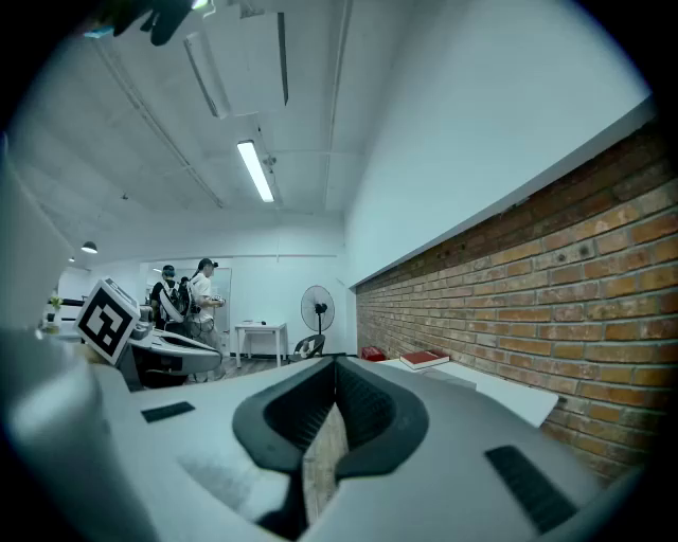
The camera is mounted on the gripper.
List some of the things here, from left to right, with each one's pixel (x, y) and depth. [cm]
fluorescent ceiling light: [247, 150]; 147.4 cm
small white table: [253, 327]; 236.6 cm
black standing fan: [317, 307]; 254.5 cm
black chair: [318, 349]; 187.3 cm
red box: [372, 354]; 159.9 cm
red book: [417, 360]; 74.7 cm

